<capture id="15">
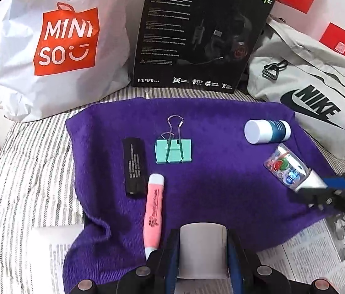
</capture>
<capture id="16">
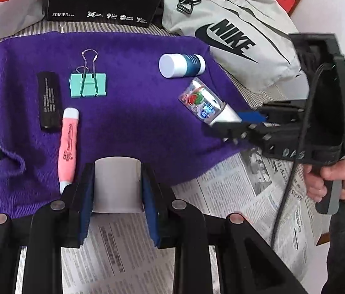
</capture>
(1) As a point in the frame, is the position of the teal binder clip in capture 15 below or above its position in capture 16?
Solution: below
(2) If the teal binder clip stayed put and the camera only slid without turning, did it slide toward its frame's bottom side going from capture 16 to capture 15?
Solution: no
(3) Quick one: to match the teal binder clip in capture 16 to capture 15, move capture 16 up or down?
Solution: down
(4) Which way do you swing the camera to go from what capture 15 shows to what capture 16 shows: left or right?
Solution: right
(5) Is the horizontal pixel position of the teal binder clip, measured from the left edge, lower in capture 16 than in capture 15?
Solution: yes
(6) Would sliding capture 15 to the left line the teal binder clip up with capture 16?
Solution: yes
